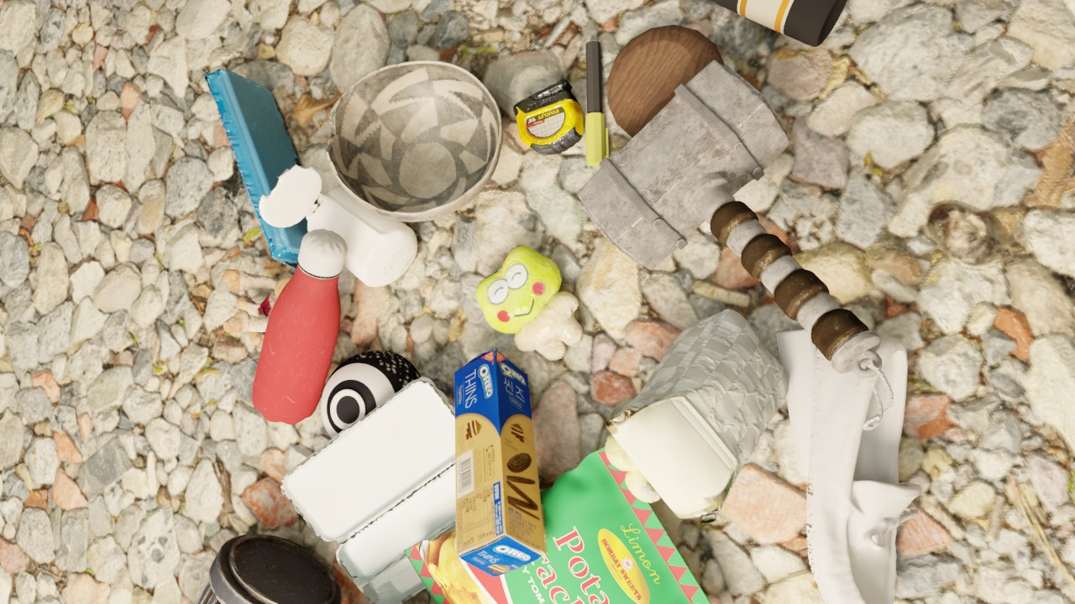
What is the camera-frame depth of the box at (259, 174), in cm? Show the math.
Edges: (223, 68), (295, 265)
Actual size parallel to the image plane ~ 23.6 cm
Apparent size = sqrt((295 - 223)**2 + (265 - 68)**2) = 210 px
Focal length ~ 770 px
Depth = focal length * actual size / apparent size = 770 * 23.6 / 210 = 86.5 cm
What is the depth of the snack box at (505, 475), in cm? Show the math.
Edges: (495, 350), (500, 574)
Actual size parallel to the image plane ~ 20.8 cm
Apparent size = sqrt((500 - 495)**2 + (574 - 350)**2) = 224 px
Depth = focal length * actual size / apparent size = 770 * 20.8 / 224 = 71.5 cm
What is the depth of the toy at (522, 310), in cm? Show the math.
Edges: (501, 265), (579, 342)
Actual size parallel to the image plane ~ 11.0 cm
Apparent size = sqrt((579 - 501)**2 + (342 - 265)**2) = 110 px
Depth = focal length * actual size / apparent size = 770 * 11.0 / 110 = 77.0 cm
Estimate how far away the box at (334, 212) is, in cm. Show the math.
Edges: (275, 186), (408, 268)
Actual size parallel to the image plane ~ 16.1 cm
Apparent size = sqrt((408 - 275)**2 + (268 - 186)**2) = 156 px
Depth = focal length * actual size / apparent size = 770 * 16.1 / 156 = 79.5 cm
